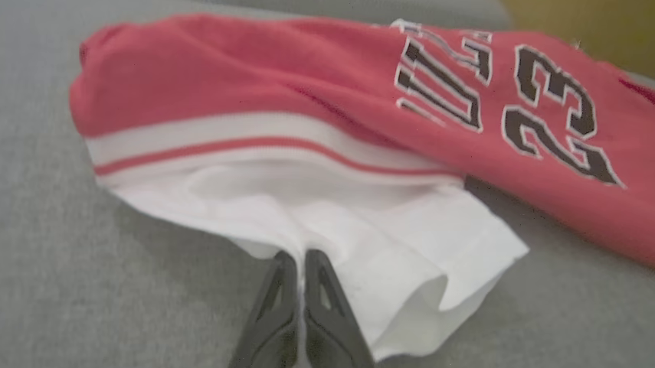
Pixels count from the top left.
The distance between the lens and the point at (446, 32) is 225 millimetres.
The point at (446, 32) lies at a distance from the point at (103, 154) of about 190 millimetres.
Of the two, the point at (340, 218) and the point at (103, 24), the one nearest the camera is the point at (340, 218).
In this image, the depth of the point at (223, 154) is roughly 134 millimetres.
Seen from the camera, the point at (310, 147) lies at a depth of 144 millimetres.
